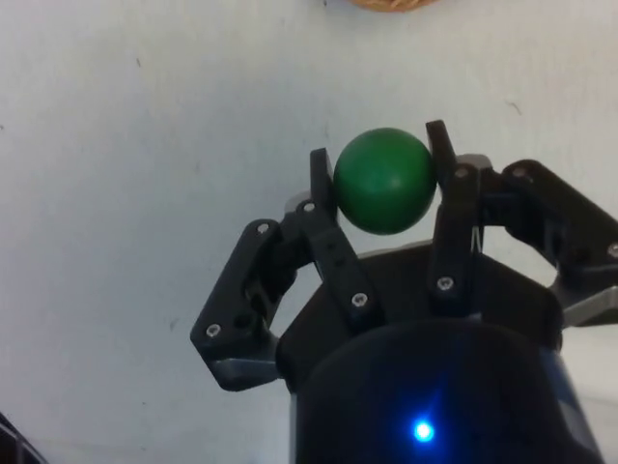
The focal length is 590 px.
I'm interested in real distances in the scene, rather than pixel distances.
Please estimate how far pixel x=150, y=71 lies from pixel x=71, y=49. 4.9cm
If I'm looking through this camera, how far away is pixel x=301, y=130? 41.7cm
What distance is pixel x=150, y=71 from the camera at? 38.9cm
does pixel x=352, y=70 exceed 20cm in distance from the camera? yes
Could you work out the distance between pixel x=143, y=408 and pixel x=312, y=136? 36.9cm
